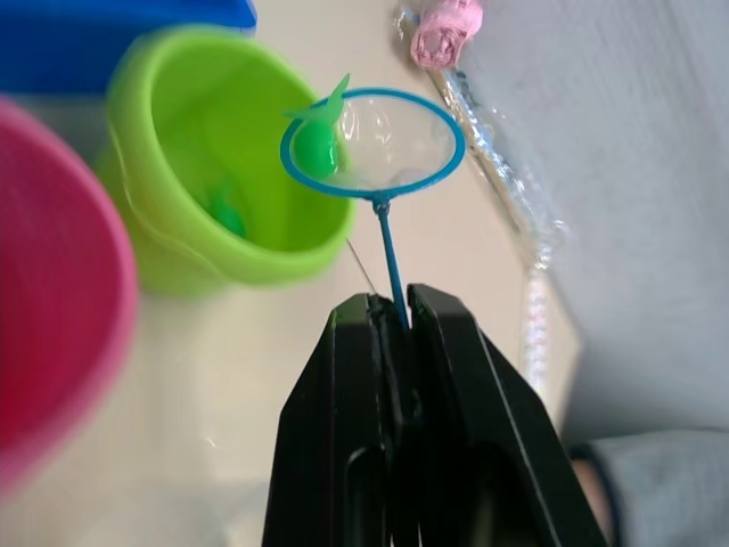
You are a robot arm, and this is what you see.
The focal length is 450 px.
depth at the green toy fish at 313,144: 0.18 m
range the surface at 648,66 to the green toy fish at 313,144: 0.53 m
the surface at 584,78 observed depth: 0.56 m
